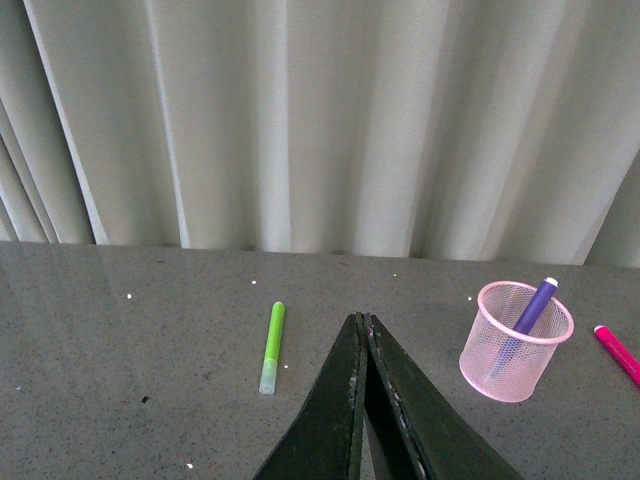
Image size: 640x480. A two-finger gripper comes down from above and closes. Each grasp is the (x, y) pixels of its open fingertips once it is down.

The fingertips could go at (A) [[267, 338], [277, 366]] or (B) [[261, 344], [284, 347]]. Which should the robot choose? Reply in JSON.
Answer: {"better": "B", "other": "too_narrow"}

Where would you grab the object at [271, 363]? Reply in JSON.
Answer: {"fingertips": [[258, 345], [288, 346]]}

